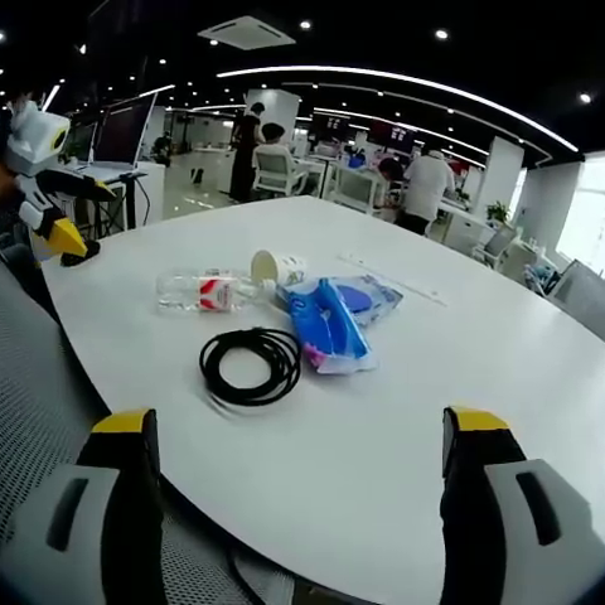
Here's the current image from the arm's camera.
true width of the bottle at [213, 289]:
58 millimeters.
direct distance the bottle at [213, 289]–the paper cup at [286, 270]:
124 millimeters.
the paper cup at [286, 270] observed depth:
426 millimeters.
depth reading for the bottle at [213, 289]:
358 millimeters.
